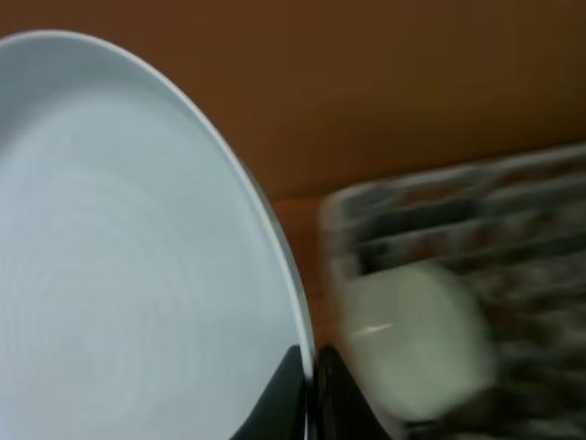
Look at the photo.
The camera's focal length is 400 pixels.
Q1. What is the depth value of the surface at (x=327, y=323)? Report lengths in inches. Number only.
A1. 16.0

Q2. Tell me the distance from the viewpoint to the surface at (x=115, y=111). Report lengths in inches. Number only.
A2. 5.8

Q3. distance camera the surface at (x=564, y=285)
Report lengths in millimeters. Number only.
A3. 373

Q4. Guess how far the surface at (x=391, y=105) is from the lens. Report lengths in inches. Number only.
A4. 15.2

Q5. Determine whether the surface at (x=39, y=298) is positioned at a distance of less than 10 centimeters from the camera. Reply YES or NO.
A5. NO

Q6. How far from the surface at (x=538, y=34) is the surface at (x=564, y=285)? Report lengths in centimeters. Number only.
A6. 23.5

